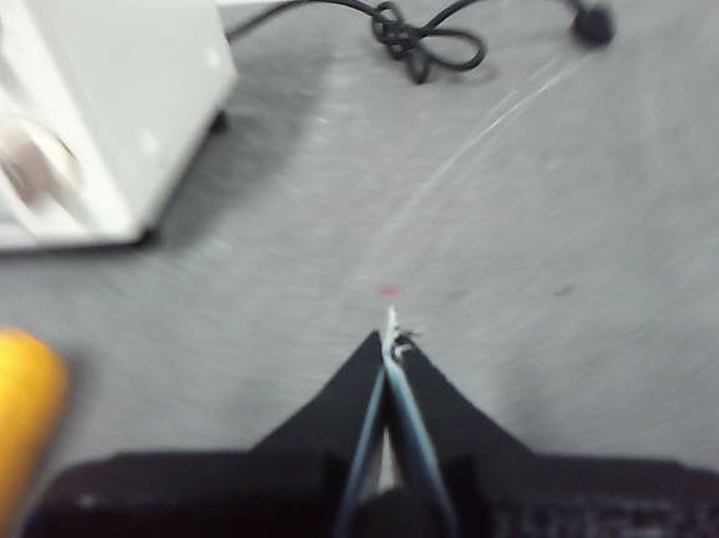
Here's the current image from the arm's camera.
Sideways and up-down adjustment to point the claw at the corn at [15, 418]? Reply in plain English. The offset is 6.0in left and 3.2in down.
What is the remaining forward travel for the fingers to reach the corn at [15, 418]? Reply in plain English. Around 2.9in to go.
